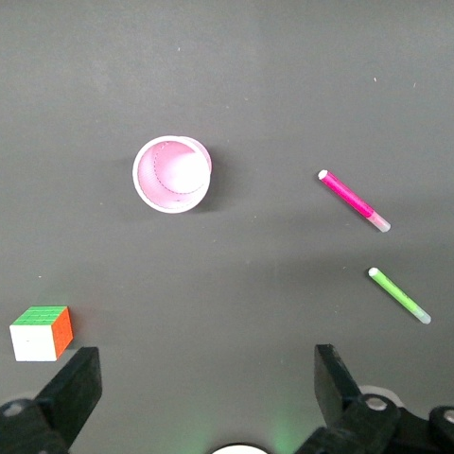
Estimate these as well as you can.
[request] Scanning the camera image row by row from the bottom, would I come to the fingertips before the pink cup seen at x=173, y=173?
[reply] yes
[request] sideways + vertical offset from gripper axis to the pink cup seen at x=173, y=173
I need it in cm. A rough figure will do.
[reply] 7 left / 11 up
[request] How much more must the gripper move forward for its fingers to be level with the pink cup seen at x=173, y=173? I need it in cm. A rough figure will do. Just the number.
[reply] 36
